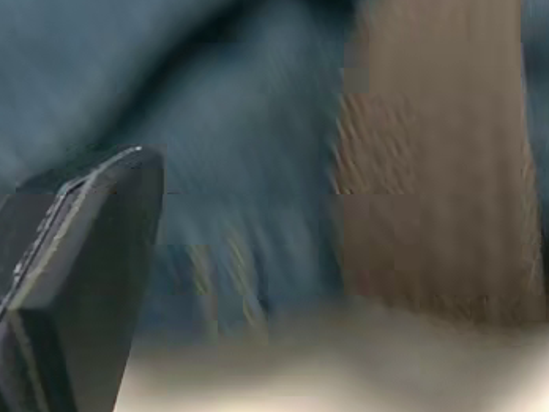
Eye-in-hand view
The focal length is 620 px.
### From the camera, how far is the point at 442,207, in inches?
Close to 3.9in.

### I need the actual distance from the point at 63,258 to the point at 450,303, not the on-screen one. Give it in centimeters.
Around 6.0cm.

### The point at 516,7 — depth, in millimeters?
About 114mm.

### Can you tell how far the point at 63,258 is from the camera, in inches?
Its depth is about 2.6in.

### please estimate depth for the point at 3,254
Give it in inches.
That's 2.6in.

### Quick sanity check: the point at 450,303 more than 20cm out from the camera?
no

